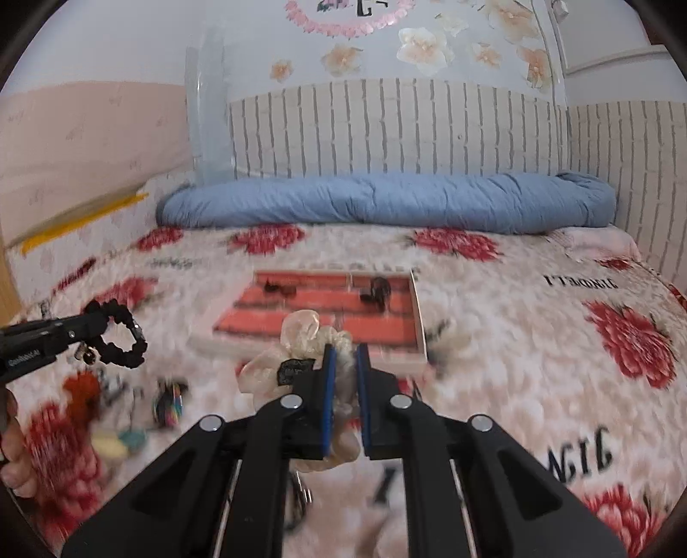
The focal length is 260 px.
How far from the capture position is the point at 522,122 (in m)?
0.920

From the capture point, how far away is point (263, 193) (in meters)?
0.955

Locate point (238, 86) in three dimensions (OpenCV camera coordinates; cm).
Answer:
(-58.1, -107.8, 107.7)

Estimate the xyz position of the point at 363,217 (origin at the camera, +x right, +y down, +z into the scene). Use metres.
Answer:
(0.066, -0.216, 0.881)

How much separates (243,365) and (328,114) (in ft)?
4.000

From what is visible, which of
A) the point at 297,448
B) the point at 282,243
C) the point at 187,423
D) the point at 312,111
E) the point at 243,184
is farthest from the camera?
the point at 312,111

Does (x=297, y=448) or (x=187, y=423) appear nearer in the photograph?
(x=297, y=448)

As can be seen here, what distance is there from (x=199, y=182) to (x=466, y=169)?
147.2cm

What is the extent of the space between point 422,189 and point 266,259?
1.911 ft

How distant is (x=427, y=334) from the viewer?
38.7 centimetres

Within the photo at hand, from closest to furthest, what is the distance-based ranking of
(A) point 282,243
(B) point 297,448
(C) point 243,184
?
(B) point 297,448, (A) point 282,243, (C) point 243,184

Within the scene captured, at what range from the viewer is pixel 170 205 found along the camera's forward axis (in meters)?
1.014

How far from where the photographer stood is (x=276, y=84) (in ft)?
3.482

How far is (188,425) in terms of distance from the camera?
0.240 meters

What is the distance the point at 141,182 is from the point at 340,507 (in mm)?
1367

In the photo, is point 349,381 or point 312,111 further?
point 312,111

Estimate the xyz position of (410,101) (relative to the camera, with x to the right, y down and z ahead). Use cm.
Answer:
(31.1, -85.4, 101.4)

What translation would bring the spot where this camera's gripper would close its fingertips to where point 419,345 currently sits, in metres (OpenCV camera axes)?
(0.099, 0.048, 0.206)

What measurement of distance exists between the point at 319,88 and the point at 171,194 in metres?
0.902

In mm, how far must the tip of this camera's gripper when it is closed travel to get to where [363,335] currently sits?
263

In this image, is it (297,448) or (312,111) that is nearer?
(297,448)

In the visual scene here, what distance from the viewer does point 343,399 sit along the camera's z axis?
103 millimetres

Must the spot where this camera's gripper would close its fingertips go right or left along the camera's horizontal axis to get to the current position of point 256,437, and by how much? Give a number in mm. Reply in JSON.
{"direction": "left", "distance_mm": 24}

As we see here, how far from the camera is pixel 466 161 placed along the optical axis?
1.098 metres

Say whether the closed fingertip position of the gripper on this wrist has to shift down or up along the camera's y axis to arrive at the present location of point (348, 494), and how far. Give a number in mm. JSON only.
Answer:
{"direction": "down", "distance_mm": 155}

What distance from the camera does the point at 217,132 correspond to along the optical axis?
1.210 m

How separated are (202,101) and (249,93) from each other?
32.1 cm
